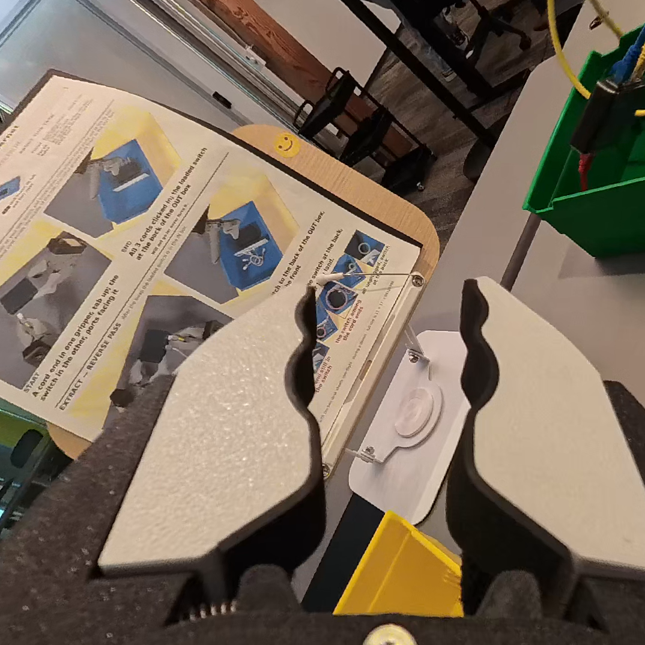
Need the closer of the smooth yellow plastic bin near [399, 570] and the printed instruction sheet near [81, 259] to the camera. The smooth yellow plastic bin is nearer the lens.
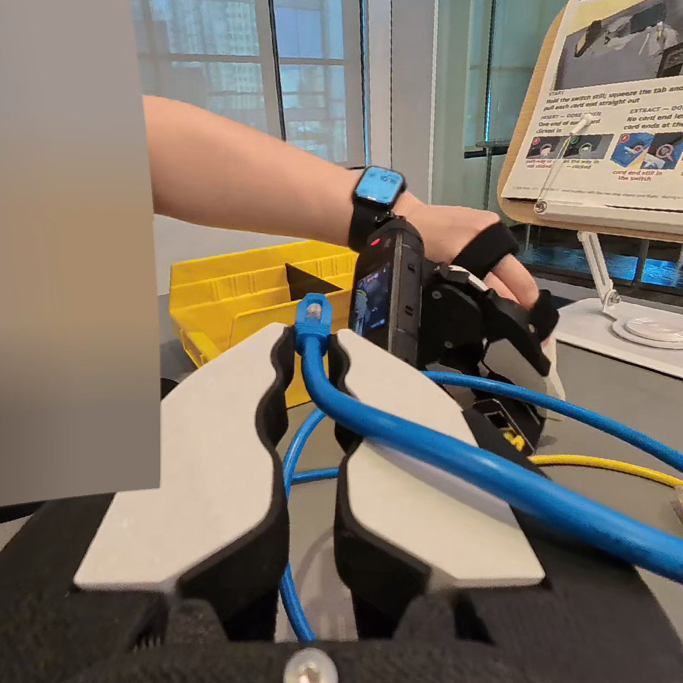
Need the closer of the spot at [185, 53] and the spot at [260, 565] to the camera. The spot at [260, 565] is nearer the lens.
